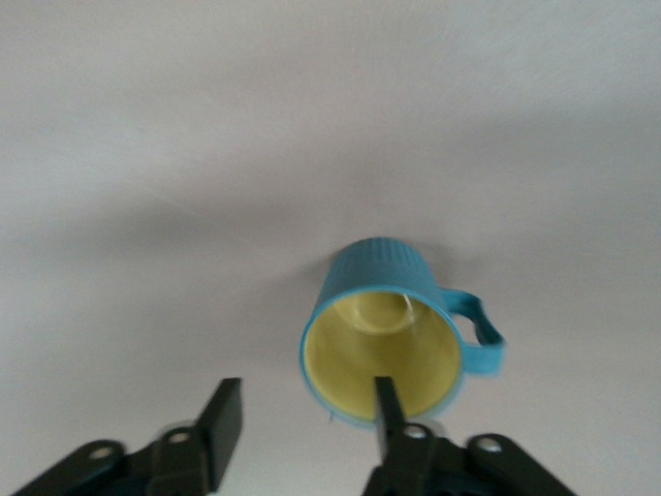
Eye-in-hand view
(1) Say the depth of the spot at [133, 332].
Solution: Estimated at 0.333 metres.
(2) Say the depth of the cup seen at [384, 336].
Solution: Estimated at 0.284 metres.
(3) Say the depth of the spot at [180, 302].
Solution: Estimated at 0.318 metres.
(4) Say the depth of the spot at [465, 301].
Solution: Estimated at 0.261 metres.
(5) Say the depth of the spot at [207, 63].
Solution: Estimated at 0.260 metres.
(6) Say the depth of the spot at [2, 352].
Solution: Estimated at 0.356 metres.
